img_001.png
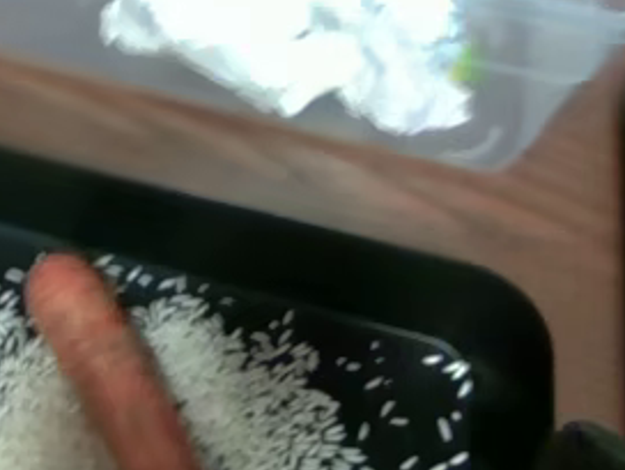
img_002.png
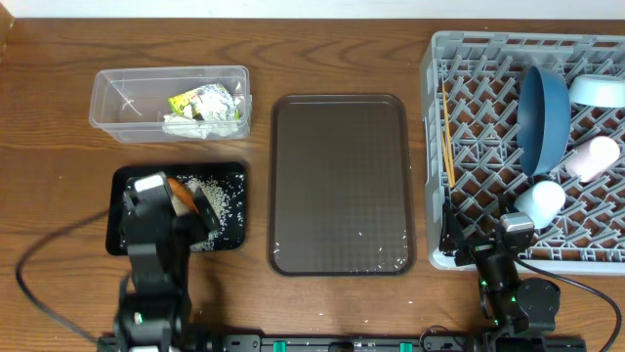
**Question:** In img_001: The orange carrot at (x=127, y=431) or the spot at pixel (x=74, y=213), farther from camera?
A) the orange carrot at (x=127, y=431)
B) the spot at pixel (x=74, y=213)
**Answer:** B

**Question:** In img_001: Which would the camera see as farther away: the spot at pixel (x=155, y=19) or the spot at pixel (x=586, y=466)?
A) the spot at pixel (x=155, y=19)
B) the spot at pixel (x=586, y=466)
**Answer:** A

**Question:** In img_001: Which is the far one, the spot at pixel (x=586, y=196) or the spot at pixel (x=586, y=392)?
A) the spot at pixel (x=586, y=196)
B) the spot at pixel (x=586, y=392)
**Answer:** A

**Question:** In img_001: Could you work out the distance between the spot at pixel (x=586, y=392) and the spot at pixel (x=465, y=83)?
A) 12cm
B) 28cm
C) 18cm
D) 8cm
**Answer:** A

